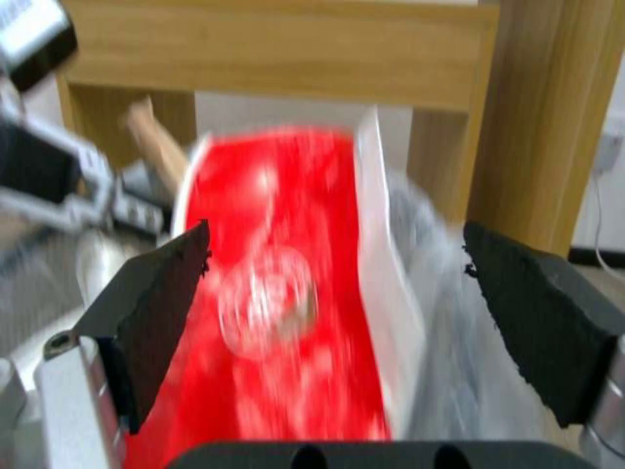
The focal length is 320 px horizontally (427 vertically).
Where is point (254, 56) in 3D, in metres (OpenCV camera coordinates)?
(-0.079, -0.171, 0.409)

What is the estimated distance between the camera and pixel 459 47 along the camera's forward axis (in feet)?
1.248

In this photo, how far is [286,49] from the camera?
0.403 metres

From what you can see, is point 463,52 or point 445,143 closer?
point 463,52

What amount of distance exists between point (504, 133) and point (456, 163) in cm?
14.1

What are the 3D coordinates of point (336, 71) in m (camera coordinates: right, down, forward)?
(0.026, -0.154, 0.402)

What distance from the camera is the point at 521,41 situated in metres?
0.478

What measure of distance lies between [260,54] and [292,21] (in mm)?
52

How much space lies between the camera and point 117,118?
1.685 feet

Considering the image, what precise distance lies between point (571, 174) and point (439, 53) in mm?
187

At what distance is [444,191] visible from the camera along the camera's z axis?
490 mm

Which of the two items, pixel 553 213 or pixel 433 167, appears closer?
pixel 553 213

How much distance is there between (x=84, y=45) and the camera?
431 millimetres

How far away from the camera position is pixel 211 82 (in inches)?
16.69

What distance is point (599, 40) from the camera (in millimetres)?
335

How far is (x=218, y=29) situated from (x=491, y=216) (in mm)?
483

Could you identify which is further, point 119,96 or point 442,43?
point 119,96

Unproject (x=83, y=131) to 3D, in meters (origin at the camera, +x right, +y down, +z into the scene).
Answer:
(-0.339, -0.112, 0.459)

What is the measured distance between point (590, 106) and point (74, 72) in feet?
2.132

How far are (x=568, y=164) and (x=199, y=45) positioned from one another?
18.39 inches

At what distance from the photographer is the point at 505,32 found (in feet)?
1.757
